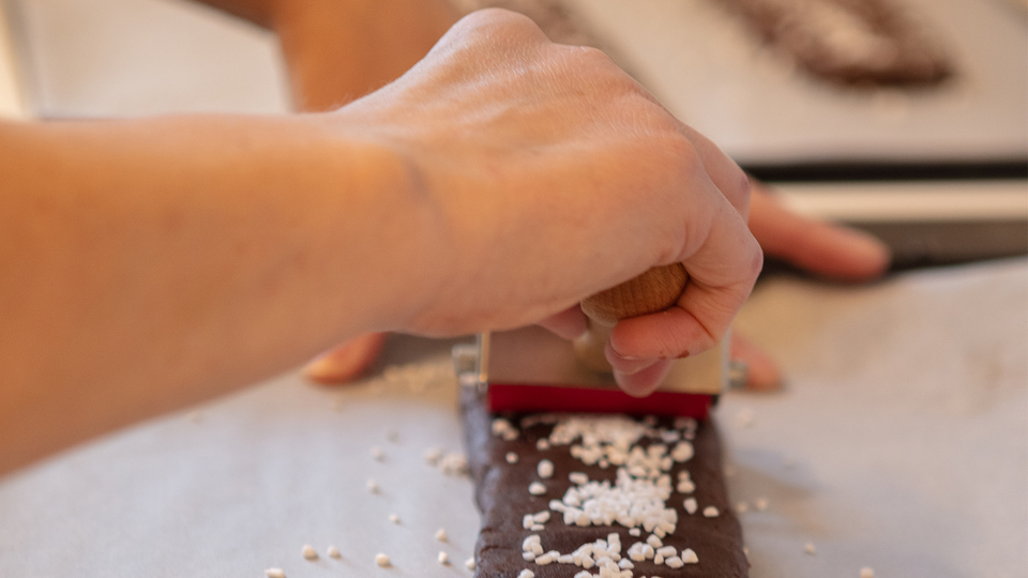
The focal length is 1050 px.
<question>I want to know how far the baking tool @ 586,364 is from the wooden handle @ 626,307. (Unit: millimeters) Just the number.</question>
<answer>73</answer>
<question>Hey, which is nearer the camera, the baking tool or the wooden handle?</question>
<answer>wooden handle</answer>
